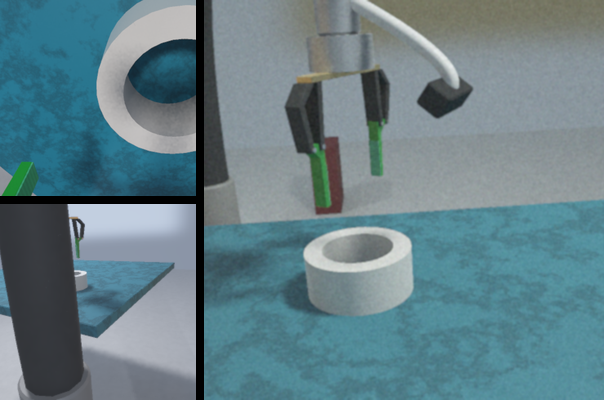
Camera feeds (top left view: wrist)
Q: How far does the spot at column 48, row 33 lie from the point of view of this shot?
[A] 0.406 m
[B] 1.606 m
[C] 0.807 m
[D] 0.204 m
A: [D] 0.204 m
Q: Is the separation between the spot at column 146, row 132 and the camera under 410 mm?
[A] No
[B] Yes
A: [B] Yes
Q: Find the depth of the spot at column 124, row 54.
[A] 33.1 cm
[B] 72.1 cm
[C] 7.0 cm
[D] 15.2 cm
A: [D] 15.2 cm
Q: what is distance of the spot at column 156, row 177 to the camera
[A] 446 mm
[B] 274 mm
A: [B] 274 mm
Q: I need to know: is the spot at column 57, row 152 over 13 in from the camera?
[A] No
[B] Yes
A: [A] No
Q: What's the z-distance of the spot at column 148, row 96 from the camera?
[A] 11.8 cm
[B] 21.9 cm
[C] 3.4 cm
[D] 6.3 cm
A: [B] 21.9 cm
